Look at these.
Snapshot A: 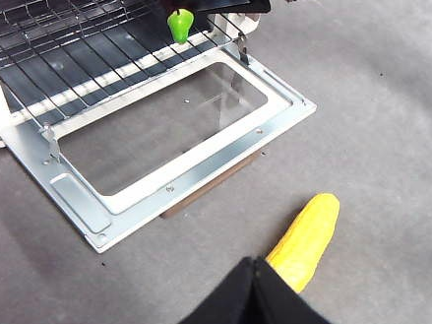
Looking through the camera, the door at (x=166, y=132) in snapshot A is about 531 millimetres away.
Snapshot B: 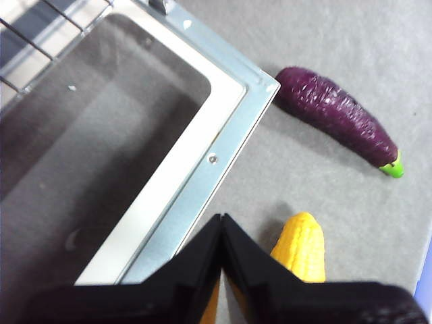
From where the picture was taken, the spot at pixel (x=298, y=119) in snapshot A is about 501 millimetres away.
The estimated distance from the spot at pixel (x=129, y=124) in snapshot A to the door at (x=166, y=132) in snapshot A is 42 millimetres.
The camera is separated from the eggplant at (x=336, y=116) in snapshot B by 285 millimetres.
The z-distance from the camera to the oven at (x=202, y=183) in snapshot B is 207 millimetres.
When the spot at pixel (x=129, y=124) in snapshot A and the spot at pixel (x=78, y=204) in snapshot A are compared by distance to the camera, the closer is the spot at pixel (x=78, y=204) in snapshot A.
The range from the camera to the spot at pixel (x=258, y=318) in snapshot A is 108 millimetres.
